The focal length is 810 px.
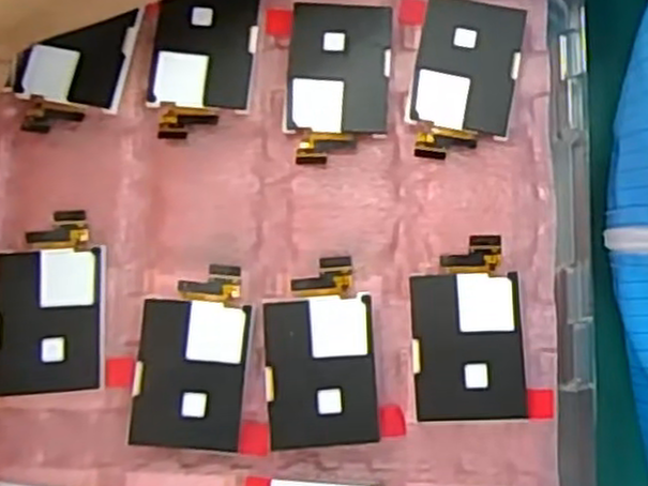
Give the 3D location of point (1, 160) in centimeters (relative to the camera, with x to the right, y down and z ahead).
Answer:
(-10.8, -2.8, 27.6)

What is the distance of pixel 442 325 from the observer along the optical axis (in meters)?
0.255

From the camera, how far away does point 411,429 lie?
255mm

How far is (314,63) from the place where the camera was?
0.275 meters

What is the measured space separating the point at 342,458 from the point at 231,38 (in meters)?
0.146

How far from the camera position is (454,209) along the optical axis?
263 mm

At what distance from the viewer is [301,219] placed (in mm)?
266

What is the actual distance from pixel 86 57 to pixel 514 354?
0.174m

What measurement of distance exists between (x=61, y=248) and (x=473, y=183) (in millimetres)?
136

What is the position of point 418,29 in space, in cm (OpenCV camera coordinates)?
(3.3, -7.5, 28.0)

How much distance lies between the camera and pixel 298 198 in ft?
0.875

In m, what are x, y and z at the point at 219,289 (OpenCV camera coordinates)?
(-0.034, 0.015, 0.262)

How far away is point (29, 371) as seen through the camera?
25.7 cm

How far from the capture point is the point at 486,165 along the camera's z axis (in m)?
0.265

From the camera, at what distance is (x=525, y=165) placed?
26.6 cm

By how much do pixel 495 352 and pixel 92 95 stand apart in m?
0.158

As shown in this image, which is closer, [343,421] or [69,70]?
[343,421]

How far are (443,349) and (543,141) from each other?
0.078 meters
